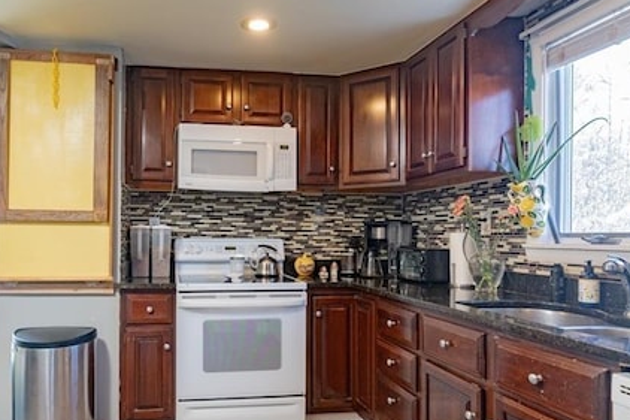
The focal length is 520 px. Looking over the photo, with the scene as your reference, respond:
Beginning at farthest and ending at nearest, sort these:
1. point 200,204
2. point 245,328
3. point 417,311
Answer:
point 200,204 → point 245,328 → point 417,311

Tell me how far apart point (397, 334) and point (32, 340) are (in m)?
1.81

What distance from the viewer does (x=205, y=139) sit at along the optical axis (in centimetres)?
318

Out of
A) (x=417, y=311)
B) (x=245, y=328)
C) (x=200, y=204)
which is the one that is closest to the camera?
(x=417, y=311)

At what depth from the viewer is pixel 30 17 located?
2.49m

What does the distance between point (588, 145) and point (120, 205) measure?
94.6 inches

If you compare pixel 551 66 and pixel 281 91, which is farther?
pixel 281 91

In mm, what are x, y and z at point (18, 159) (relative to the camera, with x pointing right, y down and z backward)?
(-1617, -277, -2733)

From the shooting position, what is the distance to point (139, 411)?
287cm

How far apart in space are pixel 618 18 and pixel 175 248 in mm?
2664

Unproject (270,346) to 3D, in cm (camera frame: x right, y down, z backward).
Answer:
(-26, 79, -300)

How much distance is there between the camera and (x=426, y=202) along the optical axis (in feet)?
11.8

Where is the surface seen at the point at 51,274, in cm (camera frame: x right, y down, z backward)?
(-146, 35, -277)

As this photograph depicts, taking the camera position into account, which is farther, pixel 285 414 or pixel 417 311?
pixel 285 414

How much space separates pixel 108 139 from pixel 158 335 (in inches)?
45.0

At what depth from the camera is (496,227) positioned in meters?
2.84

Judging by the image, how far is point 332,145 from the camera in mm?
3534

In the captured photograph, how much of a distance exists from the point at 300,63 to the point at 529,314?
1958mm

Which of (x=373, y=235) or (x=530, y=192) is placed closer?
(x=530, y=192)

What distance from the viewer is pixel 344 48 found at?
9.99 ft

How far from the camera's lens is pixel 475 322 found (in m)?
1.95

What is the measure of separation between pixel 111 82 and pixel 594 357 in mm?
2605

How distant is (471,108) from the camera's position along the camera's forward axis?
2.59m
